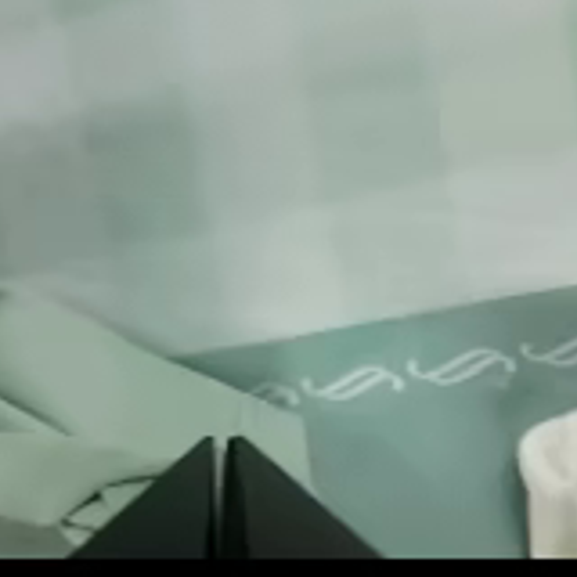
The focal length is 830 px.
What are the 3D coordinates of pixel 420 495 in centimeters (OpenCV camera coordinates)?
(4.5, 7.2, 29.0)

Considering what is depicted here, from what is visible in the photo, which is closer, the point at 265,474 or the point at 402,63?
the point at 265,474

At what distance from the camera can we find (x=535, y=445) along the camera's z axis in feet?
0.892

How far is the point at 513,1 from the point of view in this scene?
0.274 meters

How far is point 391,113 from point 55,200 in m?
0.129

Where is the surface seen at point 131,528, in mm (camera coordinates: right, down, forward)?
(-27, 41, 138)

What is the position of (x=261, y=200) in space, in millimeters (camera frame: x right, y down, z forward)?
(-10, -32, 295)

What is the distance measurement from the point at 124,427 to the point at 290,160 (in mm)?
111

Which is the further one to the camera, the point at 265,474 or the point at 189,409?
the point at 189,409

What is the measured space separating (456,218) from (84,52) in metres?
0.148

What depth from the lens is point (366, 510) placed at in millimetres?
295

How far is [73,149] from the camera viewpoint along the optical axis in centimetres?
30.8

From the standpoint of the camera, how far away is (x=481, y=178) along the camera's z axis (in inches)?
10.99

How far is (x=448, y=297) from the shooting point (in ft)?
0.932

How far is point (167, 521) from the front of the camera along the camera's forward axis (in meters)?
0.142

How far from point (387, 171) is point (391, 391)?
0.076 meters

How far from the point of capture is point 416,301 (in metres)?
0.286

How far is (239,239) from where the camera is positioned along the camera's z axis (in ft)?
0.978

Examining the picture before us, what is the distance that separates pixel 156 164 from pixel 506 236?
0.125 metres

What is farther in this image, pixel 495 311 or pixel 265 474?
pixel 495 311
